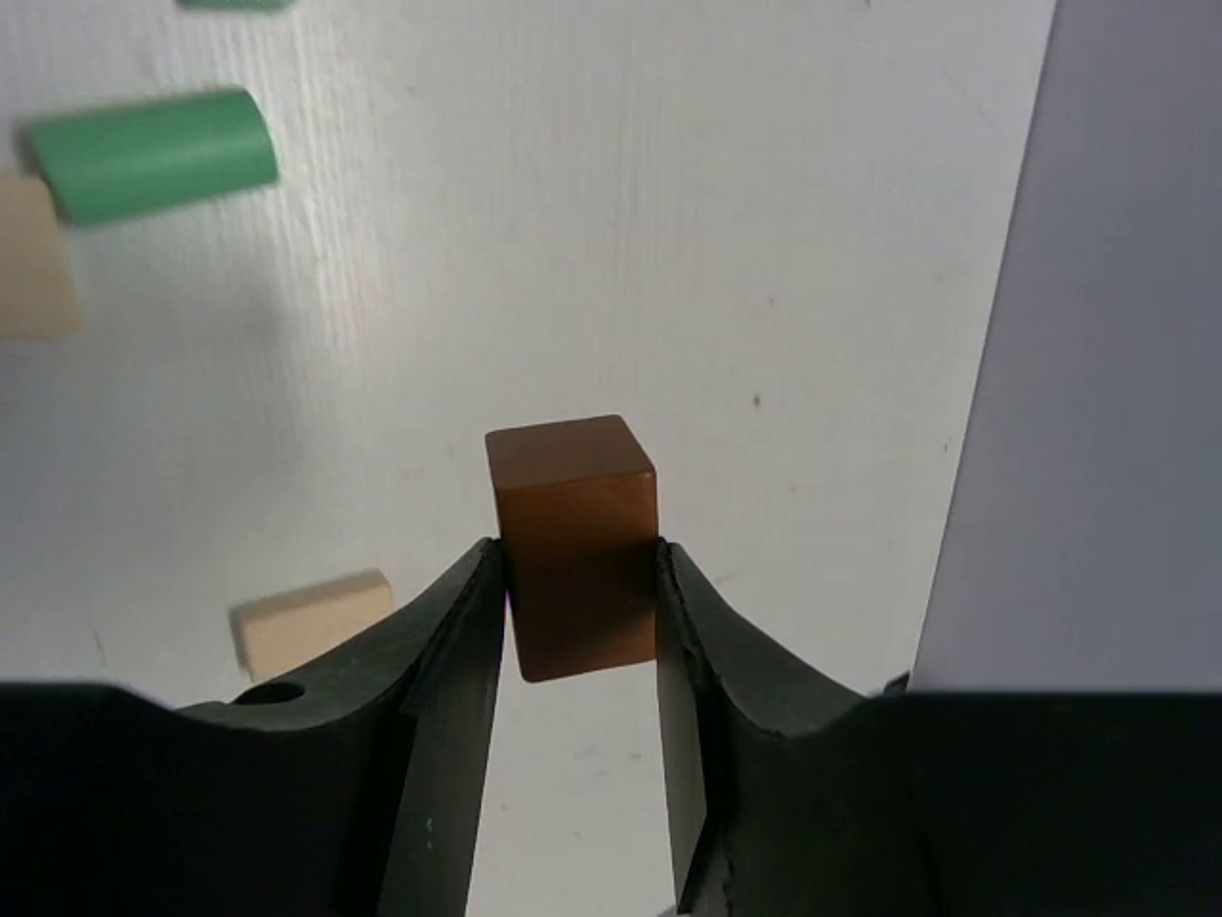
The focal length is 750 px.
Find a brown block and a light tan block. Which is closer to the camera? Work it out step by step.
Brown block: at (575, 482), depth ≈ 13.7 cm
Light tan block: at (281, 631), depth ≈ 29.7 cm
Compare the depths: 13.7 < 29.7
Closer to the camera: brown block
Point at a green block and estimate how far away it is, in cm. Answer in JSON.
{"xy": [128, 161], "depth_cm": 21.2}
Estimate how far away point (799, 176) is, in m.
0.384
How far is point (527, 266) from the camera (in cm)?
31.9
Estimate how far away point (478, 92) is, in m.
0.283
